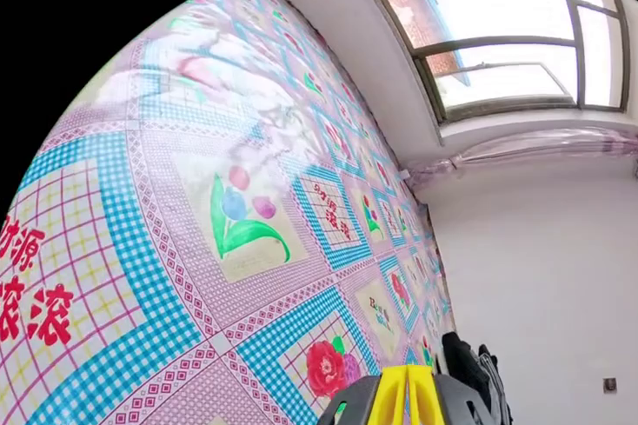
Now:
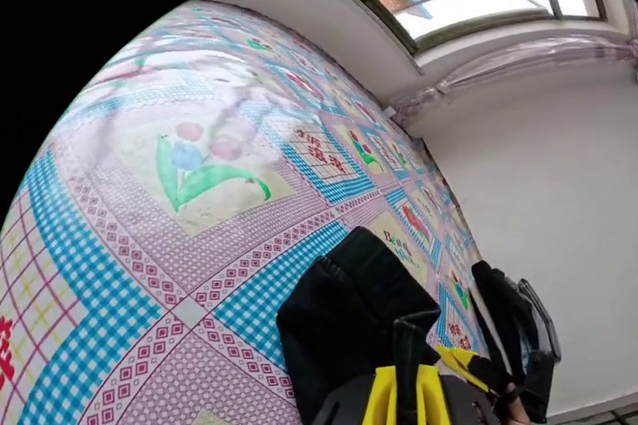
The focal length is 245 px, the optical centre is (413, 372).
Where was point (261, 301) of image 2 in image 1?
[269, 346]
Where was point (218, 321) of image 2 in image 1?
[238, 355]
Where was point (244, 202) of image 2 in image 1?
[270, 261]
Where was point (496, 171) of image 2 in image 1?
[485, 249]
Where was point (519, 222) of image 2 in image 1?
[495, 300]
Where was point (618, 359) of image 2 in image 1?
out of view
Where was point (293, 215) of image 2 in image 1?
[303, 278]
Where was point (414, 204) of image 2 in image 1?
[403, 272]
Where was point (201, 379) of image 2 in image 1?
[220, 394]
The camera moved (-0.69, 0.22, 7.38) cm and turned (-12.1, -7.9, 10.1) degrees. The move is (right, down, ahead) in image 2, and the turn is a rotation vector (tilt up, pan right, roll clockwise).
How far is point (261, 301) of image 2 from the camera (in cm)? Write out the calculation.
Match in image 1: (269, 346)
Lens distortion: too large to triangulate
Depth by eye: about 15.8 cm
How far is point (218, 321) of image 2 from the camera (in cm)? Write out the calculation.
Match in image 1: (238, 355)
Lens distortion: too large to triangulate
Depth by eye: about 12.6 cm
